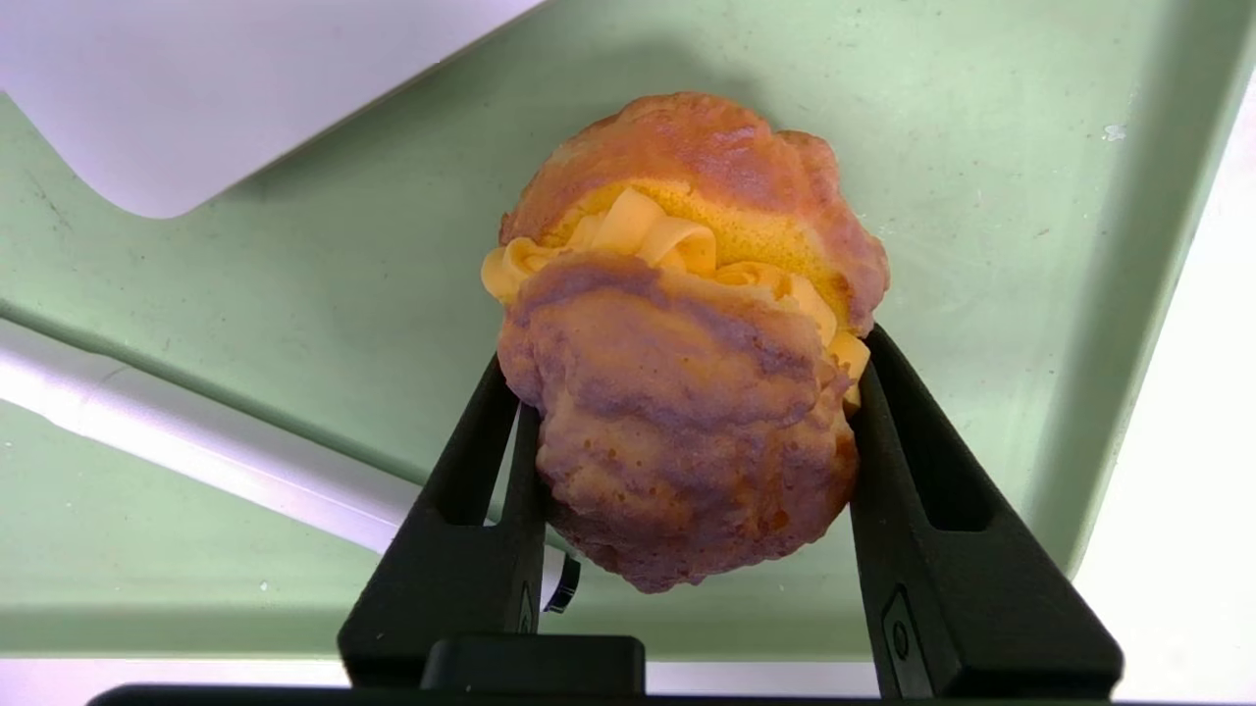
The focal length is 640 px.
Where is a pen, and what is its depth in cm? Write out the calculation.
Pixel: (195, 430)
Opposite edges: (182, 475), (212, 400)
Size in the image = √((212 - 182)² + (475 - 400)²) = 81 px
True size ≈ 1.8 cm
Distance = focal length · true size / size in the image = 640 · 1.8 / 81 = 14.2 cm
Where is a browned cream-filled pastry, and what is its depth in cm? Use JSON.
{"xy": [678, 392], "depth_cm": 8.6}
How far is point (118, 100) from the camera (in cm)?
9.6
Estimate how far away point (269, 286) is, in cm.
13.7
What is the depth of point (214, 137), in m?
0.096
